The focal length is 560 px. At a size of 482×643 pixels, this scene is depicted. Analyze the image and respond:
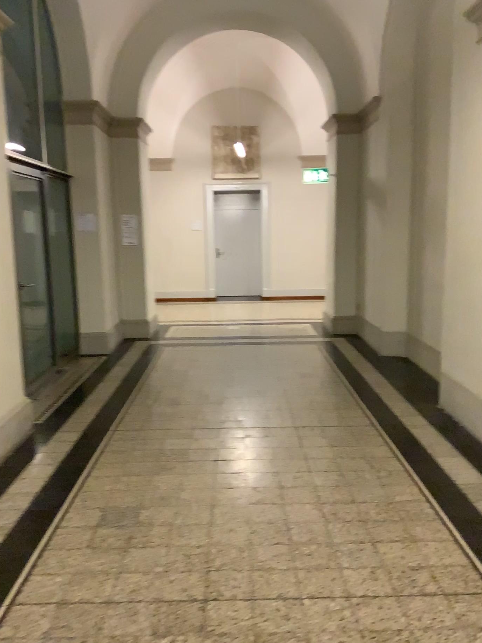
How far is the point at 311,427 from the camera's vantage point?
428 centimetres

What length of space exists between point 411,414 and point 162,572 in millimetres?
2623

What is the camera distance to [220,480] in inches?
135

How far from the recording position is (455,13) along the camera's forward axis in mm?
4272

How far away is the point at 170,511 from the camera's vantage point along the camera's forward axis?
307 centimetres

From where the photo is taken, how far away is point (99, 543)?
2767 millimetres

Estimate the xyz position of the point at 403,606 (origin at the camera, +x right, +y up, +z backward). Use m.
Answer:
(0.66, -1.16, -2.30)

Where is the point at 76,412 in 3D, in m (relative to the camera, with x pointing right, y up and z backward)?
(-1.40, -0.77, -4.75)

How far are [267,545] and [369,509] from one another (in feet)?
2.19

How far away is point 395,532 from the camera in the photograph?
9.30 ft

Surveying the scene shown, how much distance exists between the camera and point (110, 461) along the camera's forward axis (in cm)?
372

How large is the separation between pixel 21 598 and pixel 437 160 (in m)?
4.23

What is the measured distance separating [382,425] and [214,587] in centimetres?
225

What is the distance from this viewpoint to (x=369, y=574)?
2.50 m

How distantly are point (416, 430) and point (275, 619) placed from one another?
2.27 m

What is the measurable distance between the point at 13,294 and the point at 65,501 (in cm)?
150

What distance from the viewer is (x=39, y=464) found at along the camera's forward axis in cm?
372

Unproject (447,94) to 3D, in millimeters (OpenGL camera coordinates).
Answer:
(1645, 1798, -4385)
